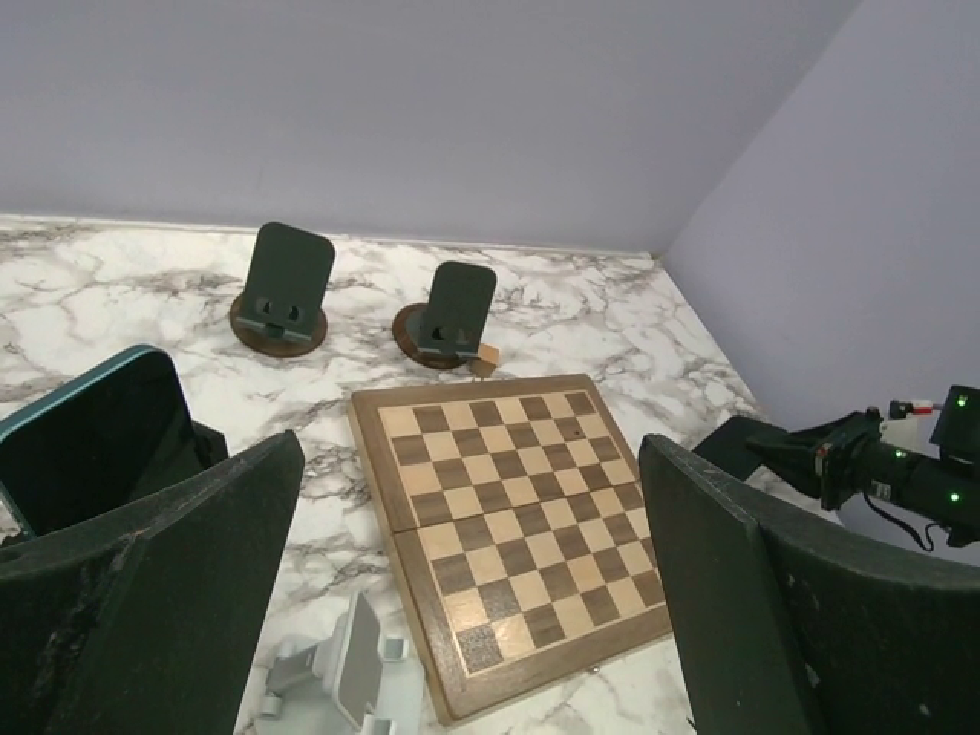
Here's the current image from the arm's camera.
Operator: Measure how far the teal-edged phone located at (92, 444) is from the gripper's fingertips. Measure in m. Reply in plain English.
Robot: Around 0.155 m to the teal-edged phone located at (92, 444).
